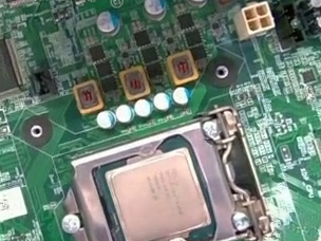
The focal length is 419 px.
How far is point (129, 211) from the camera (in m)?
0.156
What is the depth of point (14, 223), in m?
0.164
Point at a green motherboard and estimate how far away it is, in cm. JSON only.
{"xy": [271, 127], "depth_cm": 15.8}
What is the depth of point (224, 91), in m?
0.160
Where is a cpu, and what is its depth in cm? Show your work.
Position in the image: (157, 200)
Edge pixels: (117, 212), (198, 185)
Span in the image = sqrt((198 - 117)^2 + (212 - 185)^2) = 85 px
Real span ≈ 3.2 cm
Distance from the camera = focal length * real span / span in the image = 419 * 3.2 / 85 = 15.8 cm
